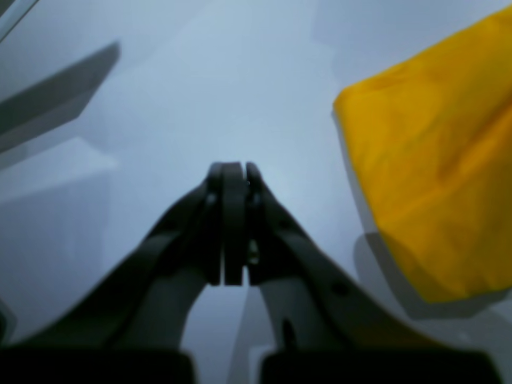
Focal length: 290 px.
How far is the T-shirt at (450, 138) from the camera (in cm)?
18.5
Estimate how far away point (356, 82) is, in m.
0.22
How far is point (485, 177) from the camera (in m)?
0.17
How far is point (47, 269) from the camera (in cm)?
35.6
